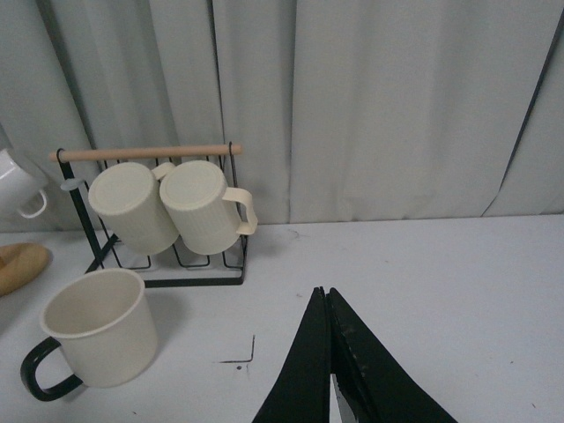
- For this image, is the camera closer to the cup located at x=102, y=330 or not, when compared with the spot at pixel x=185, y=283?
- Yep.
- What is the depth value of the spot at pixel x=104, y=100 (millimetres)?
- Approximately 477 mm.
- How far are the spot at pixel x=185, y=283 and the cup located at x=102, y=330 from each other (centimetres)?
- Approximately 17.8 cm.
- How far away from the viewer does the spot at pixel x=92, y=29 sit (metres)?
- Approximately 0.405 m.
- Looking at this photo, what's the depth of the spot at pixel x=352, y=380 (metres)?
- Approximately 0.070 m.
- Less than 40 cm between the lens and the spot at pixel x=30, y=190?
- Nope.
